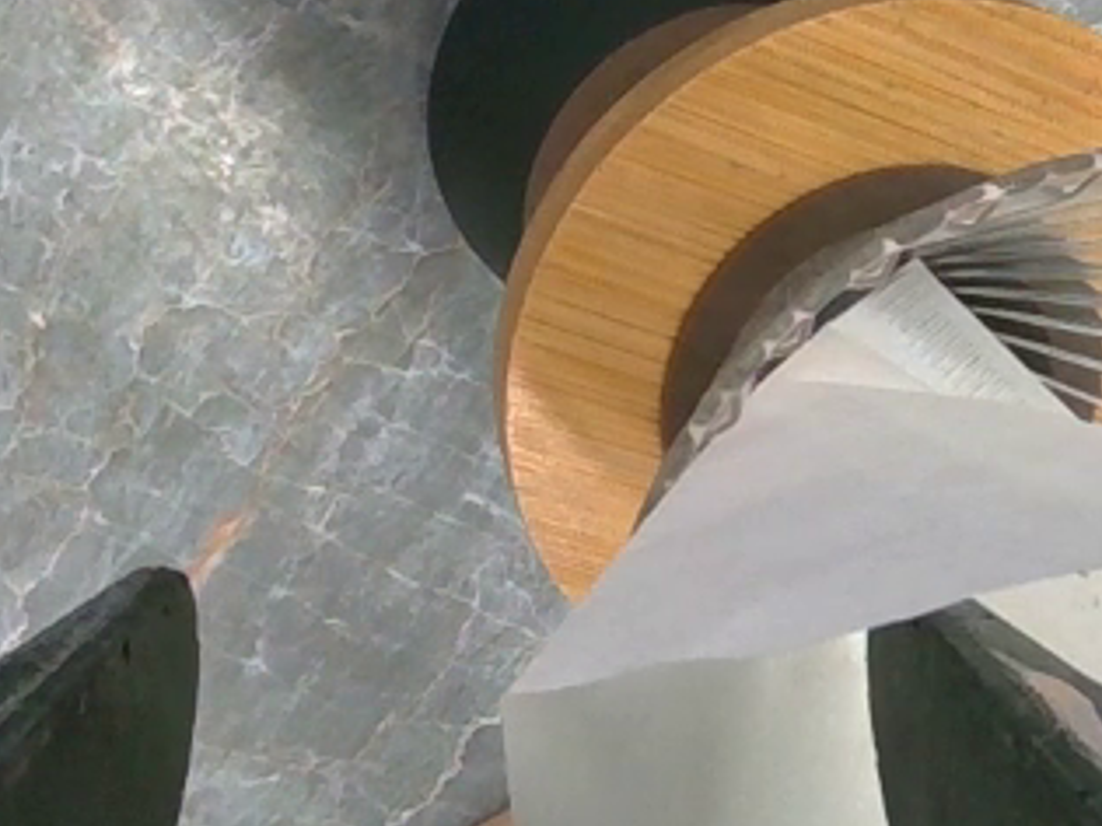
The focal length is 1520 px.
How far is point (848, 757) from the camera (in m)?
0.144
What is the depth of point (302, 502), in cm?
35.0
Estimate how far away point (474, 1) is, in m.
0.306
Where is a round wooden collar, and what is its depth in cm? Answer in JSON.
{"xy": [865, 82], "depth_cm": 17.7}
